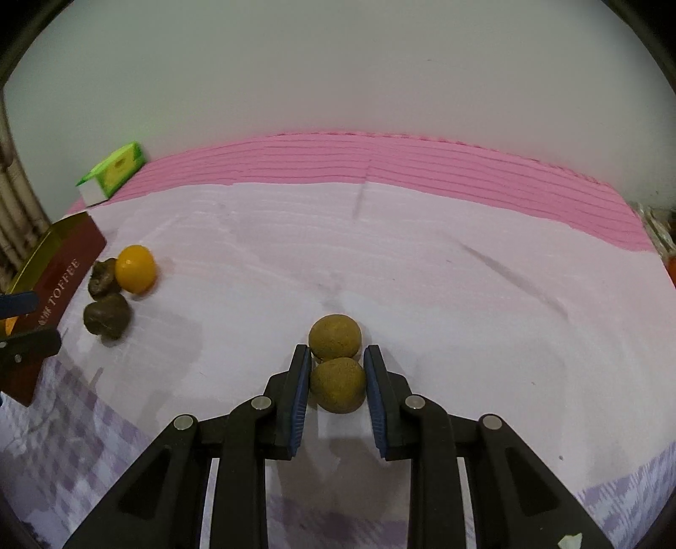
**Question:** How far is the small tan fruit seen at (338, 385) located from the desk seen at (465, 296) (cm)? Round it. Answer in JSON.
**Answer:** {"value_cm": 10}

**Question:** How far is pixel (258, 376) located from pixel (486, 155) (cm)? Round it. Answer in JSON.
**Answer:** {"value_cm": 35}

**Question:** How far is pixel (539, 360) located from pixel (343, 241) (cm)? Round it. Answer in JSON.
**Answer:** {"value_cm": 15}

